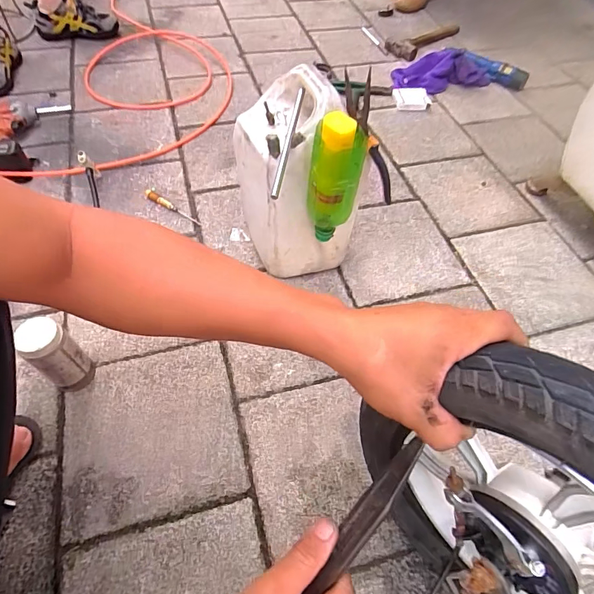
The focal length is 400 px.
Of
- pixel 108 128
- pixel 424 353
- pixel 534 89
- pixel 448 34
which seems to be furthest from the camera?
pixel 448 34

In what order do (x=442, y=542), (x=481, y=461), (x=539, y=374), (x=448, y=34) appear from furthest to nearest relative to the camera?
1. (x=448, y=34)
2. (x=442, y=542)
3. (x=481, y=461)
4. (x=539, y=374)

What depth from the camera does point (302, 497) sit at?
1.788 feet

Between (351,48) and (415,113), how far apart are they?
39.9 cm

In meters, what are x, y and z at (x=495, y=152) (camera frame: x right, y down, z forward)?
(0.501, -0.364, 1.024)

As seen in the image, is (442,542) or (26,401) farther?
(26,401)

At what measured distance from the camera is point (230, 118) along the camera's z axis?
1029mm

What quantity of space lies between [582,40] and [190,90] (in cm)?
122.5

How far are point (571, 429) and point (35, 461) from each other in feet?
2.086

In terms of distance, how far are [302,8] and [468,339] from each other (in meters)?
1.600

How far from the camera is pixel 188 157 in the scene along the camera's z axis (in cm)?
94.5

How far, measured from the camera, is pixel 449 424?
299mm

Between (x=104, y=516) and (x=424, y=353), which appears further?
(x=104, y=516)

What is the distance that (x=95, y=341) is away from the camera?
665 millimetres

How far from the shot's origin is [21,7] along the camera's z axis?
1.251 m

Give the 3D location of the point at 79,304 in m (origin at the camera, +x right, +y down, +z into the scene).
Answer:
(-0.169, 0.006, 0.308)

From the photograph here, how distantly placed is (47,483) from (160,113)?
34.22 inches

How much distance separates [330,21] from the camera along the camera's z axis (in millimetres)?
1378

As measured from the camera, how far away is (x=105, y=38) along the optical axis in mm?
1200

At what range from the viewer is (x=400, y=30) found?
4.579ft

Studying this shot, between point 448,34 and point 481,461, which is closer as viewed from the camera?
point 481,461

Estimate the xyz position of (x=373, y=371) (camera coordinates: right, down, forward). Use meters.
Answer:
(0.056, 0.055, 0.294)

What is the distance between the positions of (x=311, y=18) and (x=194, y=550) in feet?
5.132
